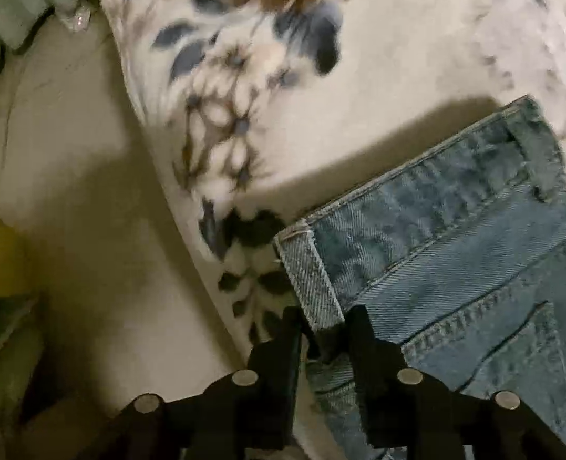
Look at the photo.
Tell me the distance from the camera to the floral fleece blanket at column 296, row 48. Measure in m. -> The floral fleece blanket at column 296, row 48 lies at roughly 0.171m from the camera.
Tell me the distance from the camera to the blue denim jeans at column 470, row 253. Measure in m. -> The blue denim jeans at column 470, row 253 lie at roughly 0.136m from the camera.
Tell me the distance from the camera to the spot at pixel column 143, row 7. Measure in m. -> The spot at pixel column 143, row 7 lies at roughly 0.173m from the camera.
